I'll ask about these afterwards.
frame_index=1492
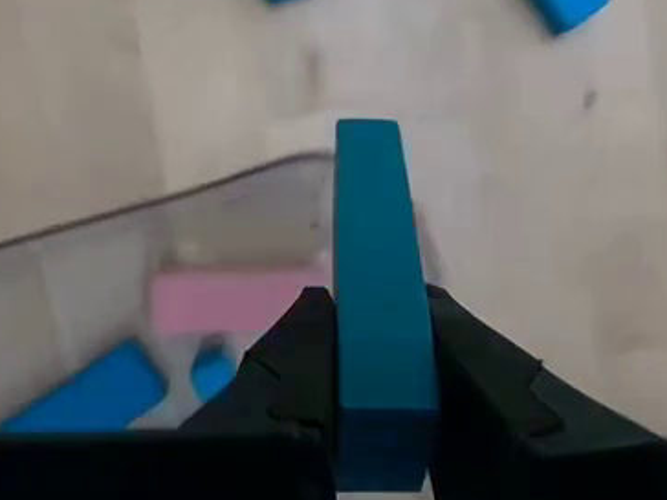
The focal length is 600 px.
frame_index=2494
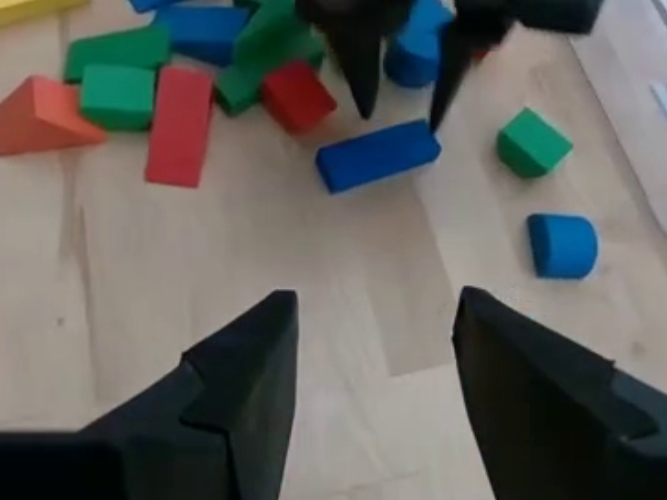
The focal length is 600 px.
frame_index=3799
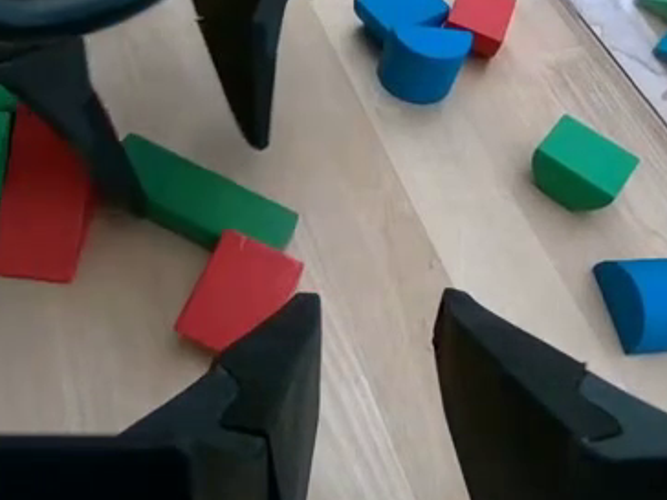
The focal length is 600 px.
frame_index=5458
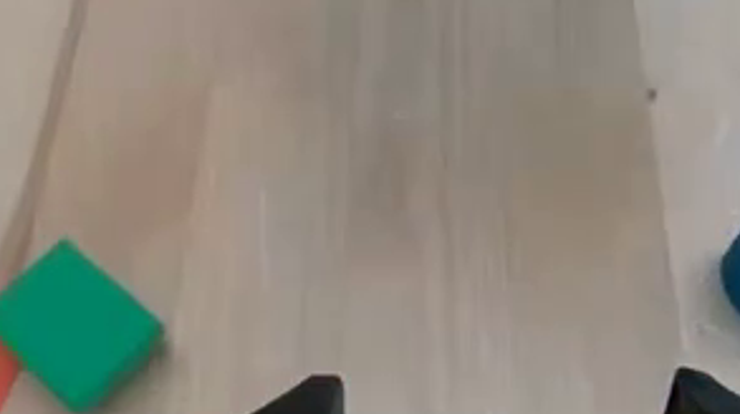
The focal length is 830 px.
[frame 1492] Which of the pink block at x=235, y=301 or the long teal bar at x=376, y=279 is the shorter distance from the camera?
the long teal bar
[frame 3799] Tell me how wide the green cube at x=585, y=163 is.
3.8 centimetres
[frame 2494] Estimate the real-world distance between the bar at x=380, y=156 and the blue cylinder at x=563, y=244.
11.5 centimetres
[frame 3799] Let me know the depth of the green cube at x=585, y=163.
25.3 centimetres
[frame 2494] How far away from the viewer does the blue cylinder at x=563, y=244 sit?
33.5 centimetres
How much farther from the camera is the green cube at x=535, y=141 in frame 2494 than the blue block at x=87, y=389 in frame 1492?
11.4 centimetres
